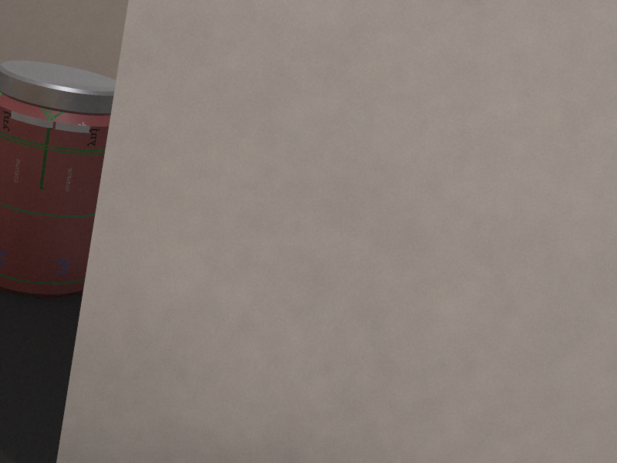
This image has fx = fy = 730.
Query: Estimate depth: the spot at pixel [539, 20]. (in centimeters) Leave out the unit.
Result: 25.2
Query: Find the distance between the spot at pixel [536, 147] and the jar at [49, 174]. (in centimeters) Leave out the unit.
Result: 28.8
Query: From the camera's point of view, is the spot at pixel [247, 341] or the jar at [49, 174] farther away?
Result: jar at [49, 174]
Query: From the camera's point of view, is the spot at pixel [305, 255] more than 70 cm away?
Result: no
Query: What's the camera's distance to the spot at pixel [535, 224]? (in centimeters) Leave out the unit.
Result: 27.7
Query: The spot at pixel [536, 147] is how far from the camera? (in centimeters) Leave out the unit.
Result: 26.7
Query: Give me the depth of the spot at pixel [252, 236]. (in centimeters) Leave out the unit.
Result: 27.3
